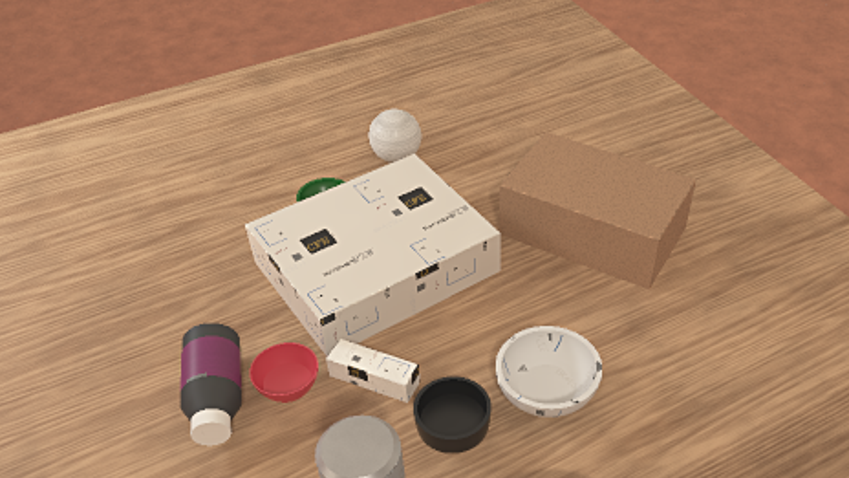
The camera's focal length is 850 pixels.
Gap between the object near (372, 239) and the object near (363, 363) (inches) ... 0.2 in
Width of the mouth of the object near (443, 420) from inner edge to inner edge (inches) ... 2.2 in
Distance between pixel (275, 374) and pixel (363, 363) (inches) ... 3.1 in
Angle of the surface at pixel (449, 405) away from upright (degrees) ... 89°
